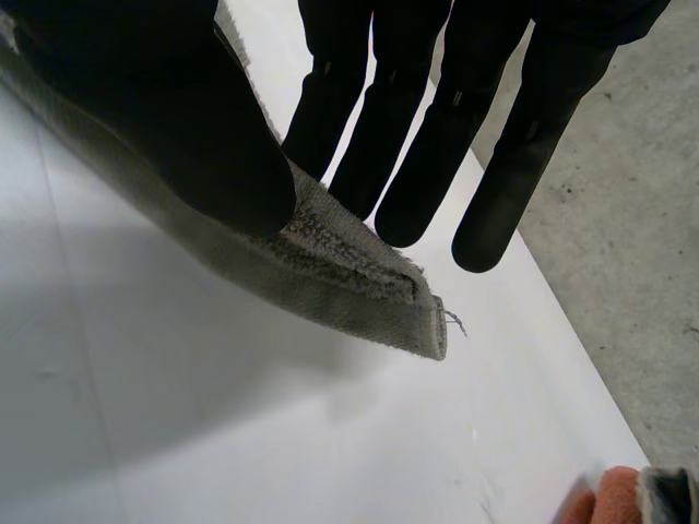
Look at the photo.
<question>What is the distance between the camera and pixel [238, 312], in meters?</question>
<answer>~0.16 m</answer>
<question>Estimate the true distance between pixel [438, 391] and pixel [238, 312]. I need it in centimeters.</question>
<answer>~12 cm</answer>
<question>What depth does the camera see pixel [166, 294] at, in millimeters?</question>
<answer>~138 mm</answer>
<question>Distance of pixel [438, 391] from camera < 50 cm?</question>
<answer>Yes</answer>
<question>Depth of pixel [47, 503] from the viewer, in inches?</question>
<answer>~4 in</answer>
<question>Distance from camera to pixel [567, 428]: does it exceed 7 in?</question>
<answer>Yes</answer>
